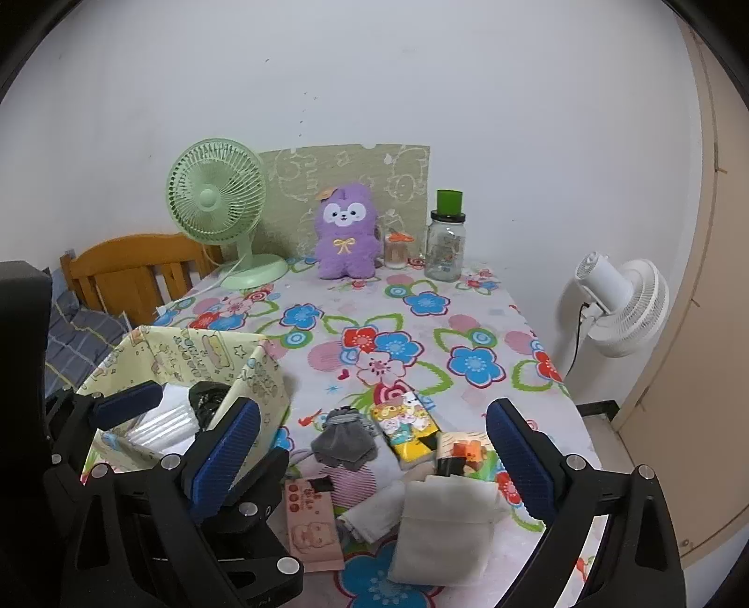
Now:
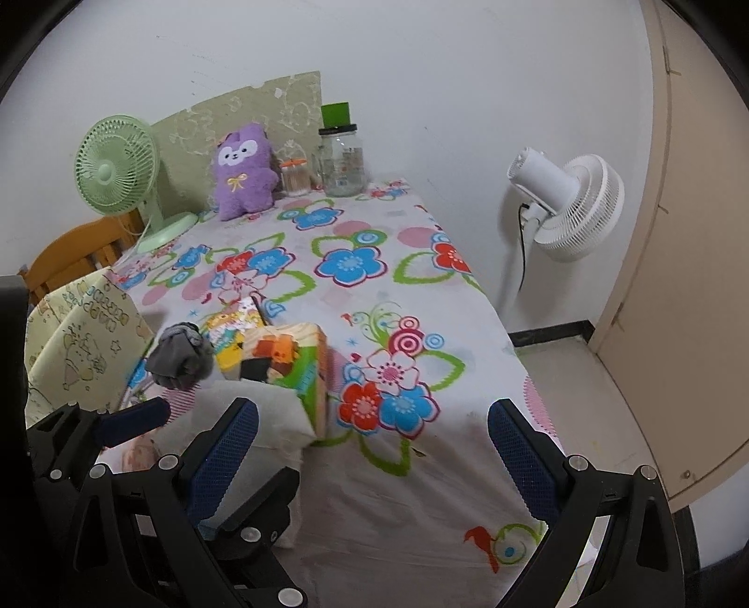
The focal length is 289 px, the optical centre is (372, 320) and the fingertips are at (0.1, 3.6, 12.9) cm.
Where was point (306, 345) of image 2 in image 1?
[490, 450]
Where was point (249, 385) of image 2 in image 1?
[464, 481]
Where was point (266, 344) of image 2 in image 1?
[460, 446]
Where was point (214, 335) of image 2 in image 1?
[388, 426]
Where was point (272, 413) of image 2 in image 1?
[490, 501]
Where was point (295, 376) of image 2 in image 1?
[485, 471]
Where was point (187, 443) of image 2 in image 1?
[389, 523]
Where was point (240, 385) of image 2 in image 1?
[455, 481]
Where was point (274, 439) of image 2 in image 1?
[492, 517]
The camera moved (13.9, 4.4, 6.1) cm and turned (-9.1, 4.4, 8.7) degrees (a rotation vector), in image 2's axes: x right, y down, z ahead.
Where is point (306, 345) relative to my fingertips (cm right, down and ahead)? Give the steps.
In image 1: (490, 450)
Lens distortion: too large to triangulate
Depth ≈ 17.7 cm
Right of the camera = (x - centre x) · depth / focal length = (306 - 372) · 17.7 / 289 = -4.0 cm
Down from the camera = (y - centre y) · depth / focal length = (345 - 320) · 17.7 / 289 = 1.5 cm
Offset = (right, down, depth) - fingertips = (-4.0, 1.5, 17.7) - (0.1, 3.6, 12.9) = (-4.1, -2.1, 4.8) cm
Between the fingers? no
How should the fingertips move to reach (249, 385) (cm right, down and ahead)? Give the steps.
In image 1: (464, 481)
Lens distortion: too large to triangulate
Depth ≈ 14.9 cm
Right of the camera ≈ -6.9 cm
Down from the camera ≈ 3.6 cm
Offset = (right, down, depth) - fingertips = (-6.9, 3.6, 14.9) - (0.1, 3.6, 12.9) = (-7.0, 0.0, 2.0) cm
Between the fingers? no
